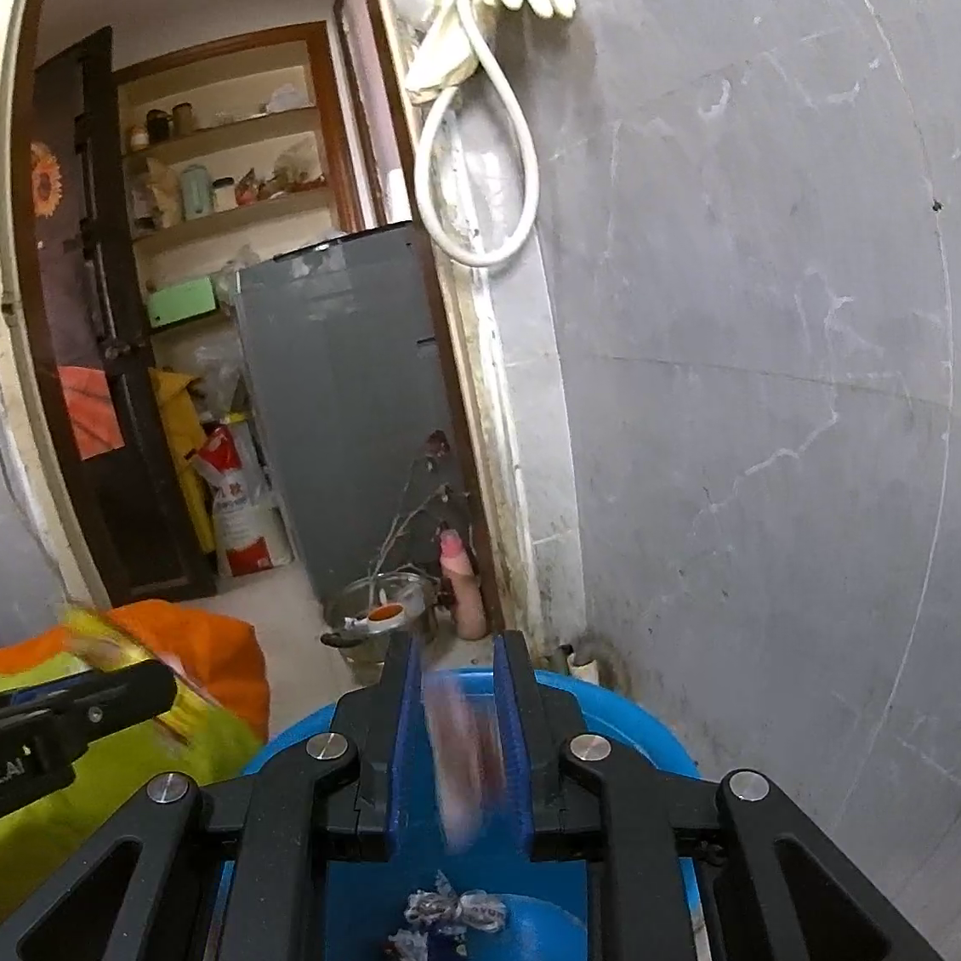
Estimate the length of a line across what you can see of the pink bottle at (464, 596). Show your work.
True size ≈ 23.8 cm
Edge pixels: (449, 529), (474, 639)
Apparent size = √((474 − 449)² + (639 − 529)²) = 113 px
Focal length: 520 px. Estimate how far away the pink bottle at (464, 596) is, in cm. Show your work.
Distance from the camera = focal length × true size / apparent size = 520 × 23.8 / 113 = 109.5 cm
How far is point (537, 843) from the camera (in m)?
0.063
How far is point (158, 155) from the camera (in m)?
1.445
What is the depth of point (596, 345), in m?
0.676
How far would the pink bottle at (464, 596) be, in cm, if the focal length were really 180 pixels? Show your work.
Distance from the camera = focal length × true size / apparent size = 180 × 23.8 / 113 = 37.9 cm
